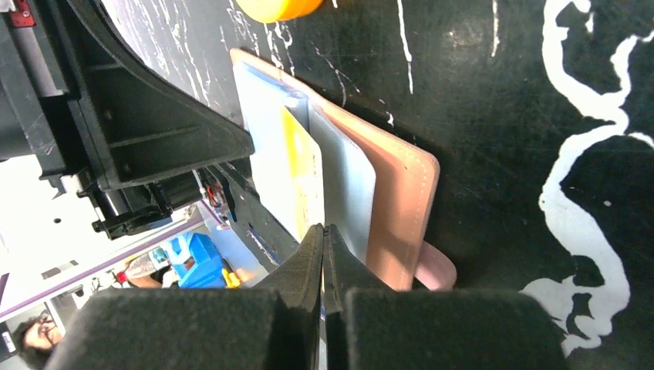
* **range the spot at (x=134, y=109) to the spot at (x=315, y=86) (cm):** 10
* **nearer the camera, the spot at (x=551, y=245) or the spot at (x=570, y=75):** spot at (x=570, y=75)
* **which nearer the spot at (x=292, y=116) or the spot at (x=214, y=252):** spot at (x=292, y=116)
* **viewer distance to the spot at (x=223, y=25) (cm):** 21
